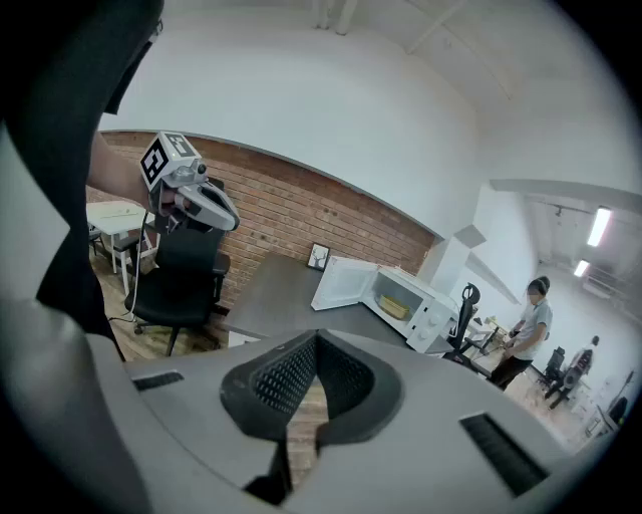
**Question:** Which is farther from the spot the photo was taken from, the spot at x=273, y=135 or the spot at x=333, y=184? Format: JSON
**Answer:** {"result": "spot at x=333, y=184"}

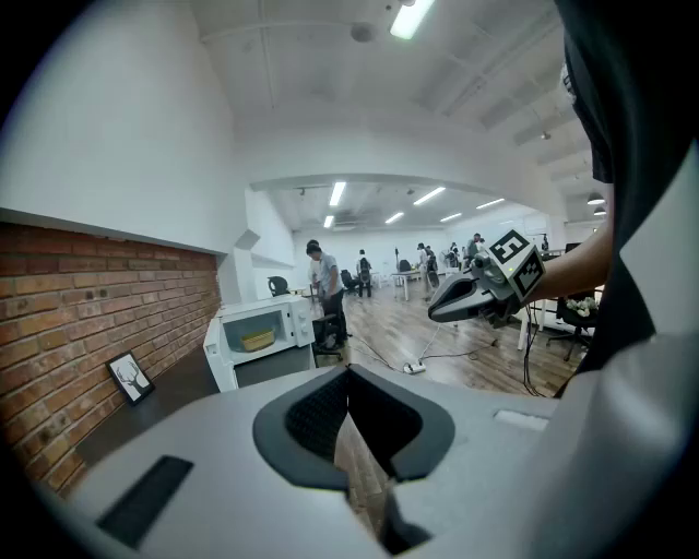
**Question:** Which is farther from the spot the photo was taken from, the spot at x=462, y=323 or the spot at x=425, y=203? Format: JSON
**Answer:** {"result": "spot at x=425, y=203"}

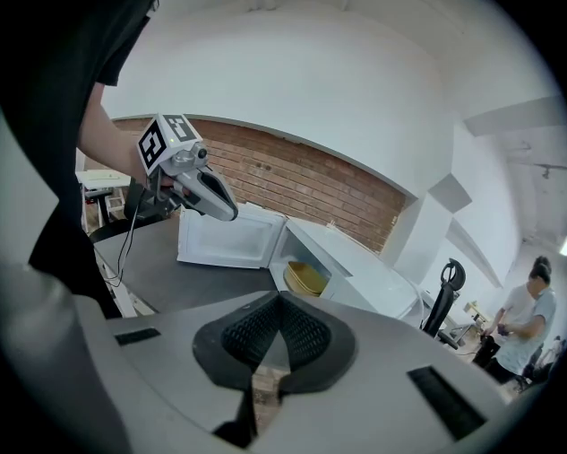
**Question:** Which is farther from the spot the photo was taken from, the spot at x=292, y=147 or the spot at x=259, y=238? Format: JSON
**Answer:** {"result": "spot at x=292, y=147"}

